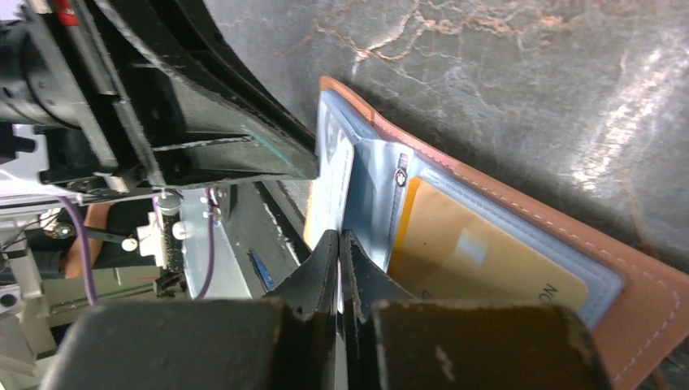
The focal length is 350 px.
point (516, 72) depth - 10 centimeters
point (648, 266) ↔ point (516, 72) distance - 6 centimeters
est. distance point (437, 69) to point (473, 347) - 11 centimeters
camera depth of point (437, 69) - 12 centimeters
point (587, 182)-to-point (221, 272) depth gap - 38 centimeters
